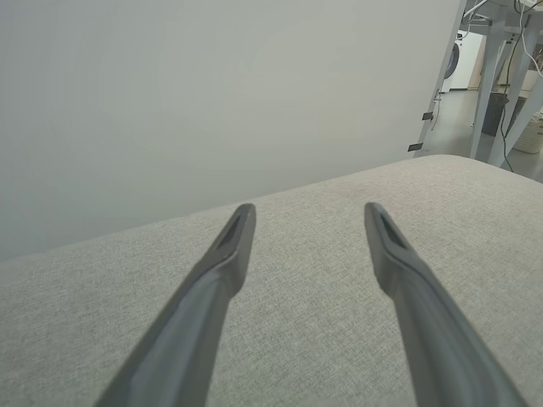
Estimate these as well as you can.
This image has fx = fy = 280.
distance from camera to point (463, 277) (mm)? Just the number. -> 221
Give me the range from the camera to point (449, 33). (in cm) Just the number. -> 63.6
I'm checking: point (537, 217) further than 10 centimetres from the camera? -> yes
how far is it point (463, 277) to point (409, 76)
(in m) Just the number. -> 0.602
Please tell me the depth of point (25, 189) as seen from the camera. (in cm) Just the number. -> 42.0
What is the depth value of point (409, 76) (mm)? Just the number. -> 646
